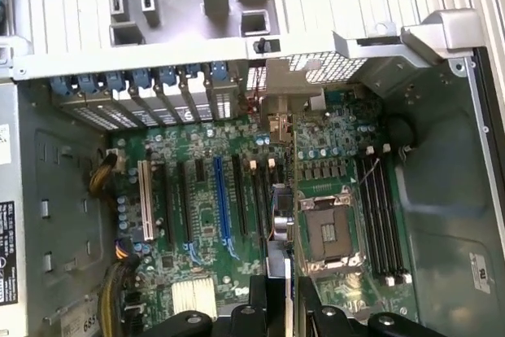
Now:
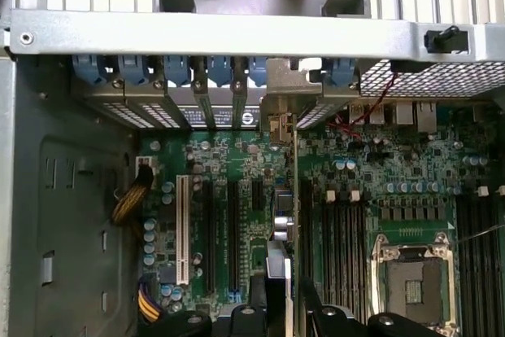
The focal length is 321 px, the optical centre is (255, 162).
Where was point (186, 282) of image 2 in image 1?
[151, 238]
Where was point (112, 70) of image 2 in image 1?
[76, 86]
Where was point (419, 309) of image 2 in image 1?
[334, 245]
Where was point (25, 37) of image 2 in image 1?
[21, 71]
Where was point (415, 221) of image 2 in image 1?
[323, 178]
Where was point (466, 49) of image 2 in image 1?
[279, 49]
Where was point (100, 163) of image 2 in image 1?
[78, 152]
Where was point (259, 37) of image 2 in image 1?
[153, 57]
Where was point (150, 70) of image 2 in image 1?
[100, 84]
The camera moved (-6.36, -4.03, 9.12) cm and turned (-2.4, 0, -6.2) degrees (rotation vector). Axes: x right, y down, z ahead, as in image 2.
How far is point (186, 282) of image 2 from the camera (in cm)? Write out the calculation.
In image 1: (151, 238)
Lens distortion: small
With the camera's turn undone = (151, 238) rotated by (2.4, 0, 6.2) degrees = (145, 212)
Shift in y = 212 - 282 = -70 px
Pixels from centre = 212 - 162 = 50 px
Depth = (focal length × move down - pixels from centre × move ahead) / shift = (321 × (-4.03) - 50 × 9.12) / (-70) = (-1293.63 - 456) / (-70) = -1749.63 / (-70) = 25.0 cm
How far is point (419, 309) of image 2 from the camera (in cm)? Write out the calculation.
In image 1: (334, 245)
Lens distortion: small
With the camera's turn undone = (334, 245) rotated by (2.4, 0, 6.2) degrees = (325, 239)
Shift in x = 325 - 419 = -94 px
Pixels from centre = 325 - 255 = 70 px
Depth = (focal length × move right - pixels from centre × move ahead) / shift = (321 × (-6.36) - 70 × 9.12) / (-94) = (-2041.56 - 638.4) / (-94) = -2679.96 / (-94) = 28.5 cm
